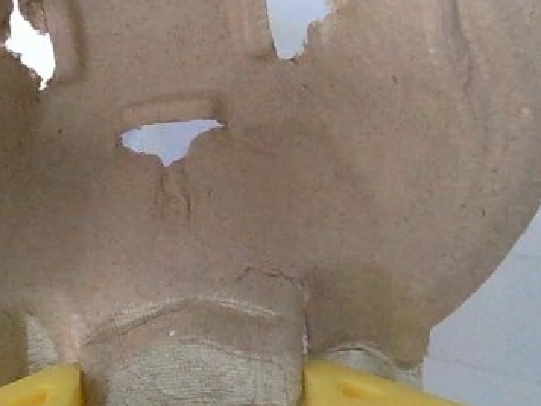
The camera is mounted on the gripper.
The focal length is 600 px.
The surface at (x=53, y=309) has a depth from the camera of 9 cm.
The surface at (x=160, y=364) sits 8 cm from the camera.
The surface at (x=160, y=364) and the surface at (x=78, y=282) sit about 2 cm from each other.
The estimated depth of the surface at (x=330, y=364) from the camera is 9 cm.
